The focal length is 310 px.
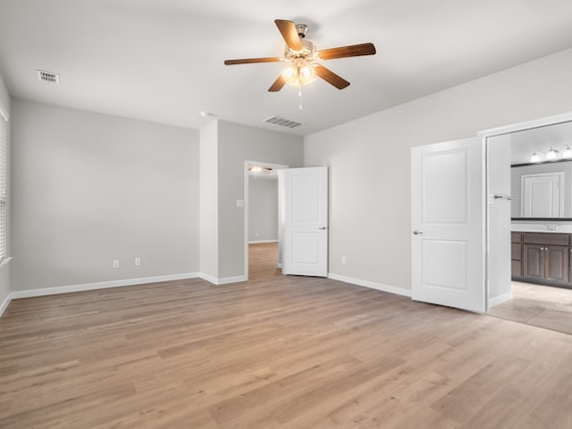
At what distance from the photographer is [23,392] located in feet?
6.74

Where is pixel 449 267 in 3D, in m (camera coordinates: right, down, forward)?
(2.05, 0.66, 3.82)

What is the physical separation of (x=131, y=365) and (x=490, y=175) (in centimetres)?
431

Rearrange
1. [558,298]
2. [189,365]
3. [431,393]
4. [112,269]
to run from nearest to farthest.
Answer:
1. [431,393]
2. [189,365]
3. [558,298]
4. [112,269]

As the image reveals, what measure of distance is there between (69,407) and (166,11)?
285 centimetres

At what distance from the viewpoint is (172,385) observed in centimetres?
212

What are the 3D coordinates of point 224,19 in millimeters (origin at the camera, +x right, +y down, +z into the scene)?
(-502, -1606, 2565)

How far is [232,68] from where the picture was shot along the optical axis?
11.2ft

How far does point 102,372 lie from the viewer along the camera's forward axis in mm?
2314

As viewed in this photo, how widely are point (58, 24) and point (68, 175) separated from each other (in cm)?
264

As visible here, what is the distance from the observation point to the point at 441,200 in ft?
12.8

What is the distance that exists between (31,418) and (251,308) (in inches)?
90.3

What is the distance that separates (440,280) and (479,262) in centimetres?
52

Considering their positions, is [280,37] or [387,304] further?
[387,304]

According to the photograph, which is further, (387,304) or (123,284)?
(123,284)

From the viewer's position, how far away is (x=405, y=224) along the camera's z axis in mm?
4423

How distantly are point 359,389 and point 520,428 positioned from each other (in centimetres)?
88

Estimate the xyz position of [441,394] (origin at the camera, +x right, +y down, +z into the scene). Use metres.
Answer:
(1.01, 1.16, 1.98)

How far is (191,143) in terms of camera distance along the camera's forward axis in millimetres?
5787

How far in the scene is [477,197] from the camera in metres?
3.58

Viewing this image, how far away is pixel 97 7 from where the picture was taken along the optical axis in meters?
2.44

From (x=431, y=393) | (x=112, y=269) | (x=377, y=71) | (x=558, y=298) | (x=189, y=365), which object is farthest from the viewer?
(x=112, y=269)

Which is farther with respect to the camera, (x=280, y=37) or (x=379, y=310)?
(x=379, y=310)
